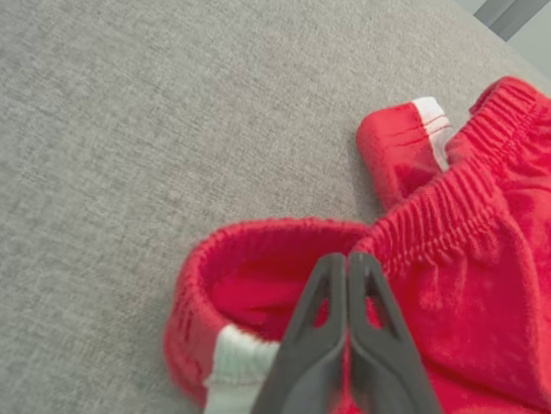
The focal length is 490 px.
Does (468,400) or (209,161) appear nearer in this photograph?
(468,400)

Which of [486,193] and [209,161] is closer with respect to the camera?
[486,193]

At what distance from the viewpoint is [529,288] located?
0.113 metres

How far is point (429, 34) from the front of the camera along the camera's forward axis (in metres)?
0.272

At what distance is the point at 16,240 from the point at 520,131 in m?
0.149

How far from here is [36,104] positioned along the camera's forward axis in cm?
14.1

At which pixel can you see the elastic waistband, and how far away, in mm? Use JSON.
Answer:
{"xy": [437, 213], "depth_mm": 124}

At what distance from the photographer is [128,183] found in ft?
0.464

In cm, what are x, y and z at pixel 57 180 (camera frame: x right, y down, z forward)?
(-5.6, -0.7, 13.4)

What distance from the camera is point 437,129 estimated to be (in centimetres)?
18.7

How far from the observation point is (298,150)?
0.177 m

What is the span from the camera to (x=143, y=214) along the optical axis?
0.139m

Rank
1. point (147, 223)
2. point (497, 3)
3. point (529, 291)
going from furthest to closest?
point (497, 3) > point (147, 223) > point (529, 291)

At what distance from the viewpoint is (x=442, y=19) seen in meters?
0.293

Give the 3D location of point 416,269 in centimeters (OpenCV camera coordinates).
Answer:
(3.8, 1.7, 12.5)

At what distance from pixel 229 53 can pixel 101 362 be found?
4.60 inches

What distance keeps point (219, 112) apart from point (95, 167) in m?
0.047

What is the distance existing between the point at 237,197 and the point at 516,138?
3.64 inches
